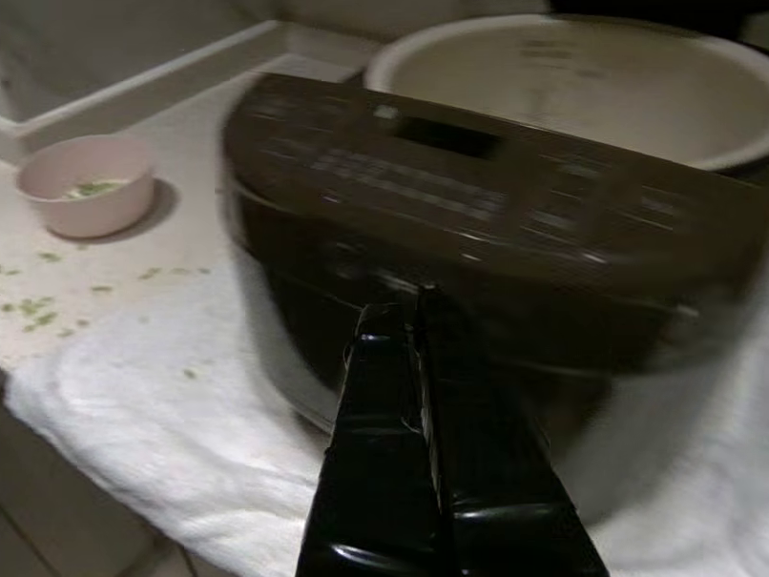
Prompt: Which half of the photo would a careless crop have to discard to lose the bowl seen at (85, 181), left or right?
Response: Left

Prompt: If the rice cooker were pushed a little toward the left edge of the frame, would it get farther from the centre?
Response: No

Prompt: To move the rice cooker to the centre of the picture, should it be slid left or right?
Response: Left

